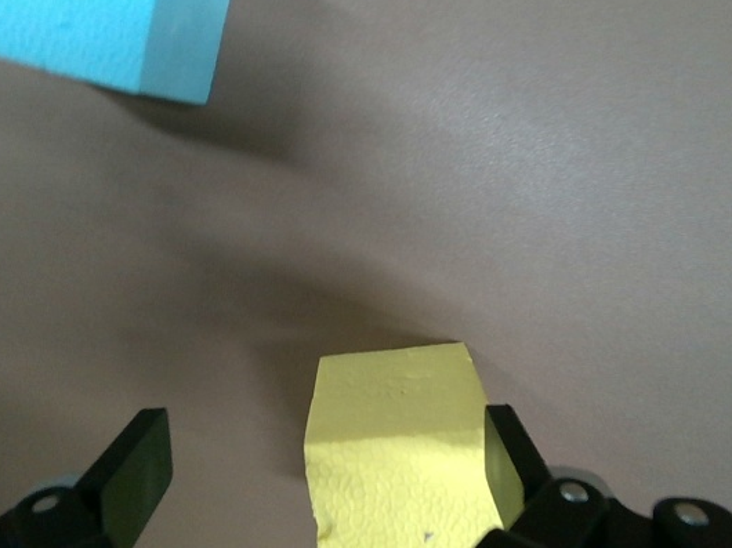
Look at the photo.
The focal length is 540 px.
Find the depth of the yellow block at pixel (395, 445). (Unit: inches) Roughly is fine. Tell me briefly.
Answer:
Looking through the camera, the yellow block at pixel (395, 445) is about 6 in away.
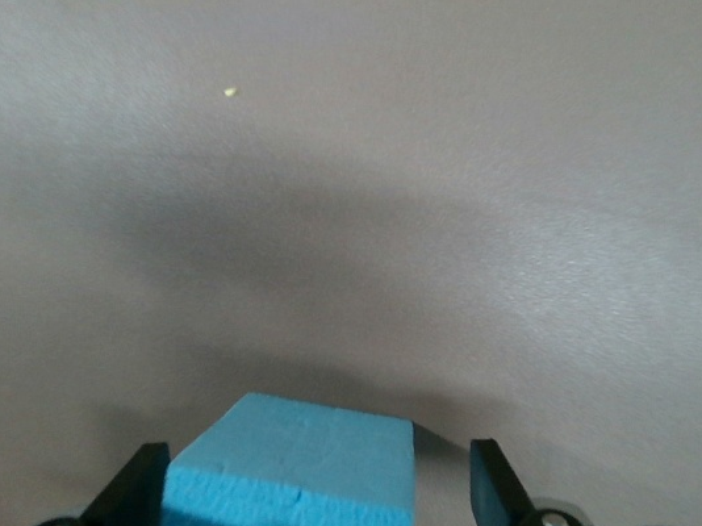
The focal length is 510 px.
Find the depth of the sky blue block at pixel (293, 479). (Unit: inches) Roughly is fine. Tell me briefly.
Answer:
Looking through the camera, the sky blue block at pixel (293, 479) is about 5 in away.
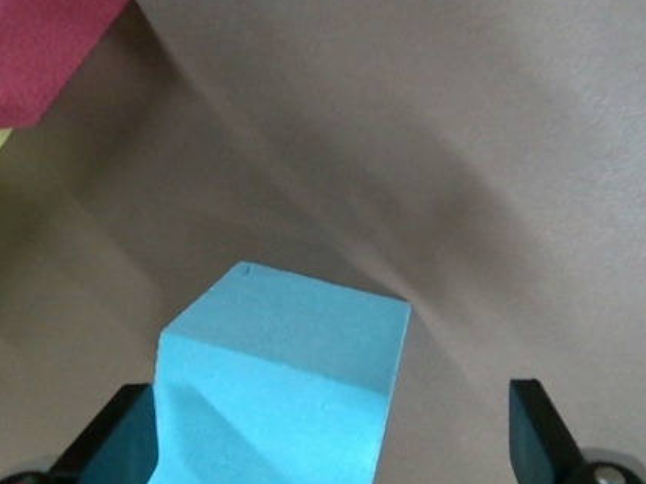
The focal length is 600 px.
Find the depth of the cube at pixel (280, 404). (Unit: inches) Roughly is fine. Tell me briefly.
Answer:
Looking through the camera, the cube at pixel (280, 404) is about 6 in away.
